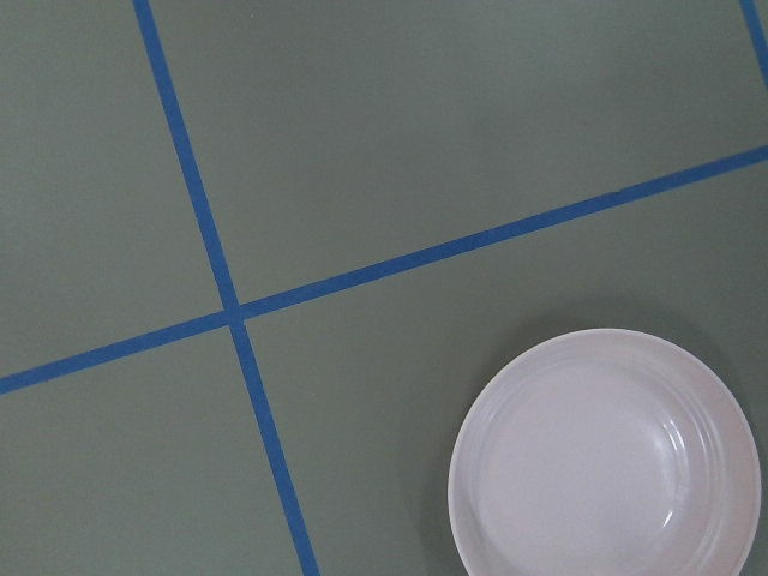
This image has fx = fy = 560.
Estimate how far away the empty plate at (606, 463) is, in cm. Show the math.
True size ≈ 19.7 cm
Opposite edges: (453, 452), (756, 452)
Size in the image = 756 − 453 = 303 px
Depth = focal length × true size / size in the image = 560 × 19.7 / 303 = 36.4 cm
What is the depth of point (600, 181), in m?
0.38
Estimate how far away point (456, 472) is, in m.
0.34
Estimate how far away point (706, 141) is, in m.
0.39
